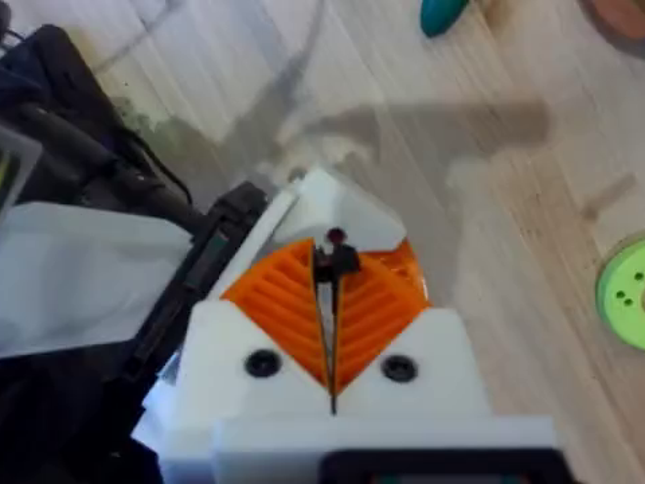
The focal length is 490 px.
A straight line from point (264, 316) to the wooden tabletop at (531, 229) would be 294 millimetres long.
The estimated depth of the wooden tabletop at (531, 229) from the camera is 390 millimetres.
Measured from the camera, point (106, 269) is 188 millimetres away.
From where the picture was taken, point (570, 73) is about 360 millimetres away.
